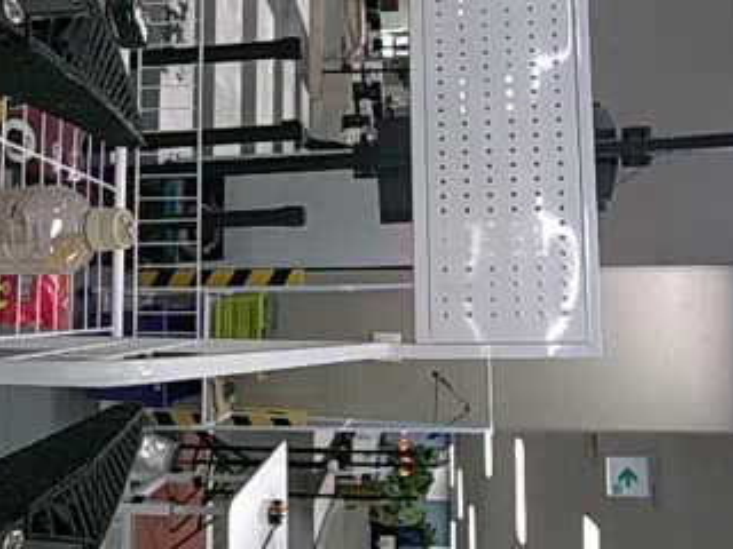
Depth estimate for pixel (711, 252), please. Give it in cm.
243.4 centimetres
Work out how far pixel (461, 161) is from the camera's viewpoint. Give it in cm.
54.3 centimetres
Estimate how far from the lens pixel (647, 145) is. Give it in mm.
1404 millimetres
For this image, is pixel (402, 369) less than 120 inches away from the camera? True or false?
True
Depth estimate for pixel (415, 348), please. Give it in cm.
53.6 centimetres
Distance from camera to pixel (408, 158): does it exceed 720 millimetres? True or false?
True
